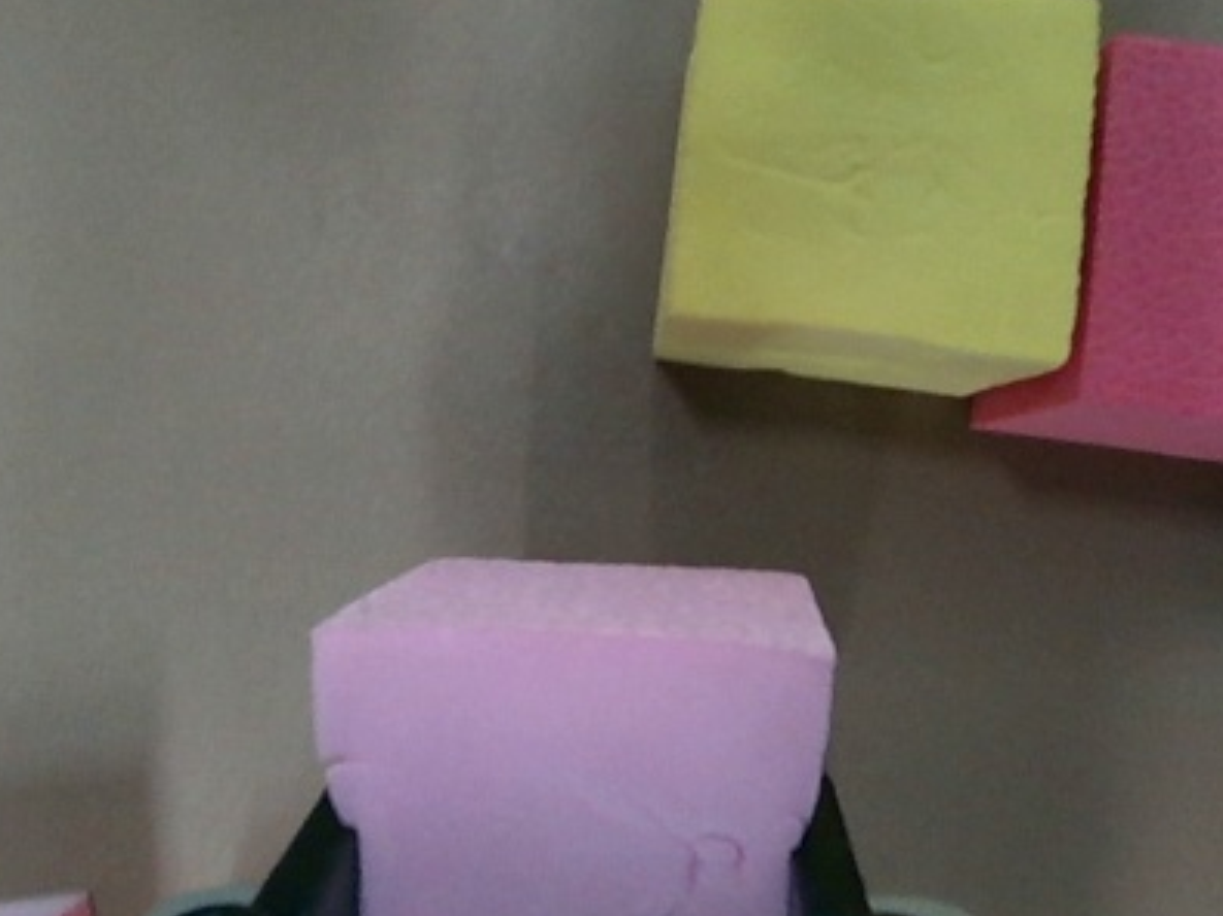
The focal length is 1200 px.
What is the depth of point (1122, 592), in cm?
24.1
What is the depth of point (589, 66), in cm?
24.5
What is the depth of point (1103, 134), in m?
0.187
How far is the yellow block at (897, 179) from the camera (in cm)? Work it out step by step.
Real size ≈ 6.3 cm
Opposite edges: (680, 154), (1082, 202)
Size in pixels = √((1082 - 680)² + (202 - 154)²) = 405 px
Depth = focal length · real size / size in pixels = 1200 · 6.3 / 405 = 18.7 cm
